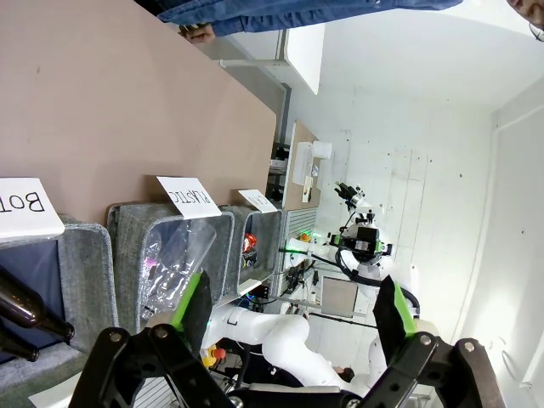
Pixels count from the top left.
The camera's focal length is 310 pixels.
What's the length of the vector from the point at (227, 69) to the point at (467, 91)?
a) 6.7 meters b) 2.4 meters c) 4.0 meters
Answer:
b) 2.4 meters
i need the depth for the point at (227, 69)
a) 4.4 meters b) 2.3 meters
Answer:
b) 2.3 meters
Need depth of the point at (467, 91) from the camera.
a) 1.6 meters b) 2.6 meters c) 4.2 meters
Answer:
b) 2.6 meters
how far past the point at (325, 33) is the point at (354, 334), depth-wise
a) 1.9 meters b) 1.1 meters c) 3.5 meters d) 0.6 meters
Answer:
b) 1.1 meters
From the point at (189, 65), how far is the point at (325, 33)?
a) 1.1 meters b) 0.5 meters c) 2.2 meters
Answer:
c) 2.2 meters
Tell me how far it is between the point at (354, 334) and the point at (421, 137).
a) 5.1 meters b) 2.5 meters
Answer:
b) 2.5 meters
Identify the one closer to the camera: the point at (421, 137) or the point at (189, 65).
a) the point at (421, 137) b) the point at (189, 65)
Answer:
b) the point at (189, 65)
